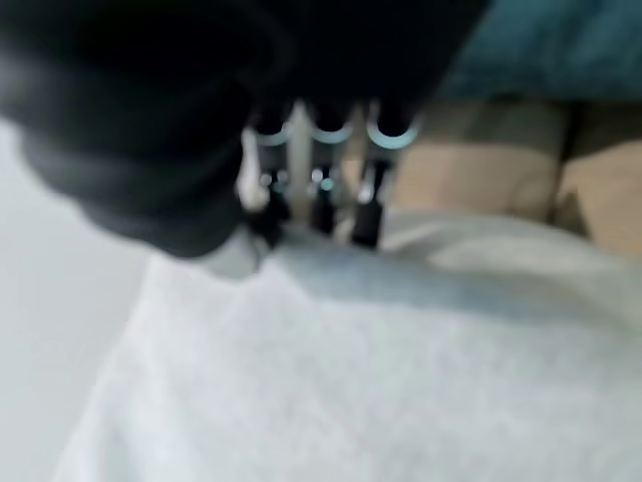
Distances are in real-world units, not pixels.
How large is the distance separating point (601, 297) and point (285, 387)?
0.374 ft

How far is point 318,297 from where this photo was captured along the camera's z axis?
0.371 ft

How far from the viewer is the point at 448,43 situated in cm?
6.4

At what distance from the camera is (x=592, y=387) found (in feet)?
0.284

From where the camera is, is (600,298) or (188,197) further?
(600,298)

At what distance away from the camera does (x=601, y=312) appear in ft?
0.328

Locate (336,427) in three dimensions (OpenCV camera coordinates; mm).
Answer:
(10, 54, 101)

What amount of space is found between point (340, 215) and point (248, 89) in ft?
0.282

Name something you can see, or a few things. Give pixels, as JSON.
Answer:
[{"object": "cushion", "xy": [352, 372]}]

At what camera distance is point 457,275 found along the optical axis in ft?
0.350

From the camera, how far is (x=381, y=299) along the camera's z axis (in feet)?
0.351

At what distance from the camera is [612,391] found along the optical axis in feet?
0.279

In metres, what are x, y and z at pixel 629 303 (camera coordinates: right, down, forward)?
(0.110, 0.016, 0.107)

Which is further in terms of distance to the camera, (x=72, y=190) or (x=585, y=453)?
(x=585, y=453)

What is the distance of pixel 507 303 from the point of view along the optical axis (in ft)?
0.327

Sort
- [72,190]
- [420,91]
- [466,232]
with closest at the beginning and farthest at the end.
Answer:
[72,190] → [420,91] → [466,232]

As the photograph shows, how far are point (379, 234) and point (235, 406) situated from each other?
82mm

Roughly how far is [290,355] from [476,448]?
61mm
